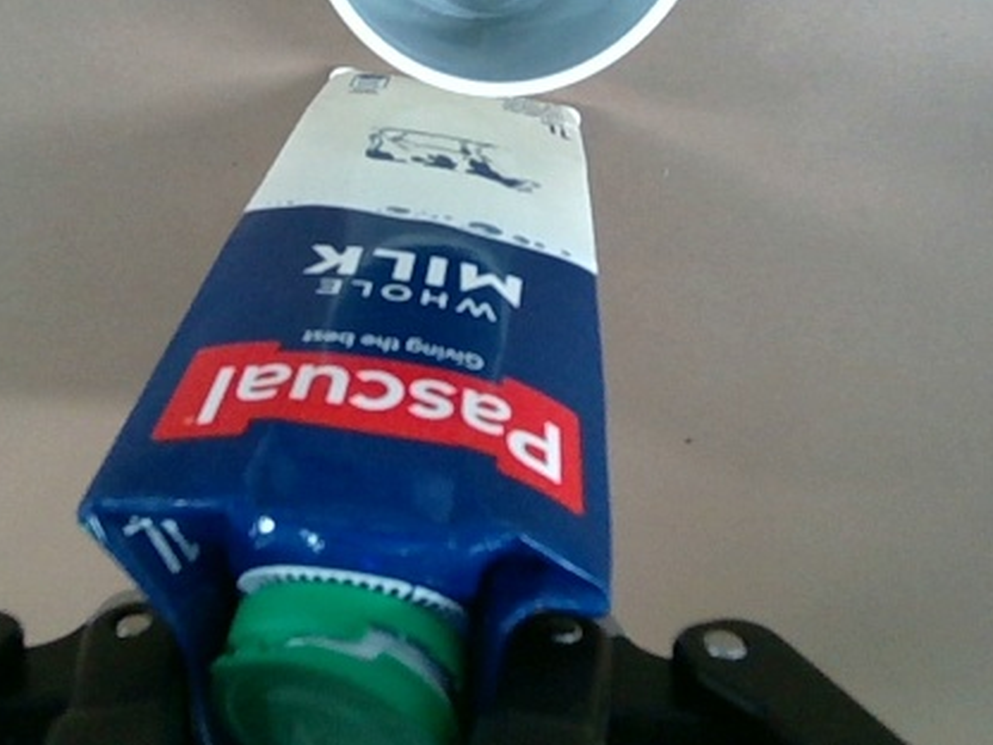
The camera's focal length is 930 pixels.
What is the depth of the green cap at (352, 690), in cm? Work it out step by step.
Physical size ≈ 2.7 cm
Edges: (213, 690), (454, 690)
Size in pixels = 454 − 213 = 241 px
Distance from the camera = focal length × physical size / size in pixels = 930 × 2.7 / 241 = 10.4 cm
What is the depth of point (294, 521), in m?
0.101
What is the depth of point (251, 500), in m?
0.102
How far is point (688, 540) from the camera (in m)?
0.339
